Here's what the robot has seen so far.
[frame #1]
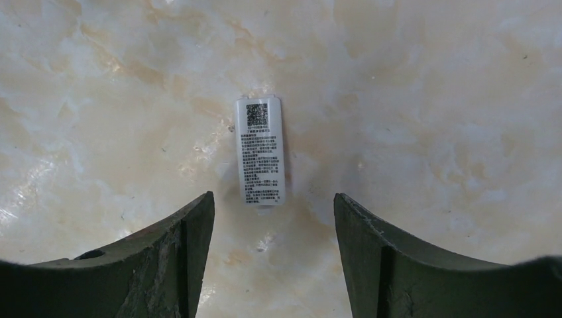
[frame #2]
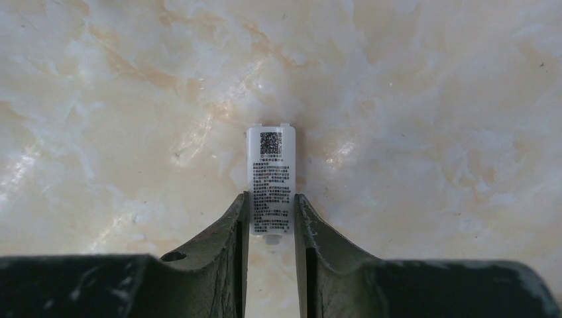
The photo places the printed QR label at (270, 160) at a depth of 5.6 in.
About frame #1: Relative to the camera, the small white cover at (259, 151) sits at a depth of 6.0 in.
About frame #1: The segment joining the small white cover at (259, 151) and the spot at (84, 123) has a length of 3.8 in.
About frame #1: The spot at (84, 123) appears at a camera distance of 6.1 in.
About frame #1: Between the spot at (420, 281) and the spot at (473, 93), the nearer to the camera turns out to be the spot at (420, 281).
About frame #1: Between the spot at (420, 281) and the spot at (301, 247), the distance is 4.3 in.
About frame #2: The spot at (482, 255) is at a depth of 6.6 in.
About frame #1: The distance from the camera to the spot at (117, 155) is 6.2 in.
